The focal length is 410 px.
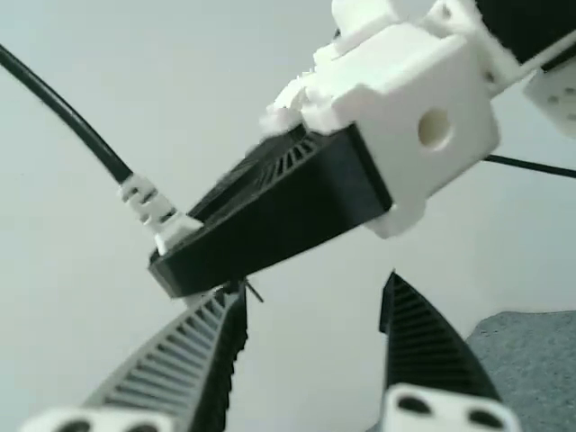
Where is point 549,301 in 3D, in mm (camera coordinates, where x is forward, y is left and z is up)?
(684, -443, -142)

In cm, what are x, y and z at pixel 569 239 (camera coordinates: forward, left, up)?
(64.6, -44.9, -3.6)

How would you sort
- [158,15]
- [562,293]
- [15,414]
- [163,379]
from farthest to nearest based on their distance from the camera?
[562,293], [158,15], [15,414], [163,379]

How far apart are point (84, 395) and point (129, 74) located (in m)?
0.44

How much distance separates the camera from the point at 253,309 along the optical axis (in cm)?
62.3

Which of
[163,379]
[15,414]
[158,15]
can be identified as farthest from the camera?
[158,15]

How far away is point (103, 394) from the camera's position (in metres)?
0.08

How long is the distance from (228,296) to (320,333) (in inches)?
22.51

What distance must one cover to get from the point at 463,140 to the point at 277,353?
1.881 feet

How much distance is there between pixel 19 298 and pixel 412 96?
57.2cm

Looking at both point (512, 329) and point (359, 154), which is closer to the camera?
point (359, 154)

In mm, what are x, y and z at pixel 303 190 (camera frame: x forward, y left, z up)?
(95, -4, 6)

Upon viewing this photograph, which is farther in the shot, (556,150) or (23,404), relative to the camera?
(556,150)

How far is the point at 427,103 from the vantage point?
95 mm

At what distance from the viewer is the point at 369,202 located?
95 mm

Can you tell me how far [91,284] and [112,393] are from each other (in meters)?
0.52

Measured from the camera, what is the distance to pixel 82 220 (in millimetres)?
561

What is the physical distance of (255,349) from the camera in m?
0.61

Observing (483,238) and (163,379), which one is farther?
(483,238)

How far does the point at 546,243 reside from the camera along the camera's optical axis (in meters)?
0.66

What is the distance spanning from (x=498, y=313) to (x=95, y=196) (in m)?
0.69

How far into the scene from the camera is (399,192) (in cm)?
9.8

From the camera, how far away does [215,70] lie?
0.60 m
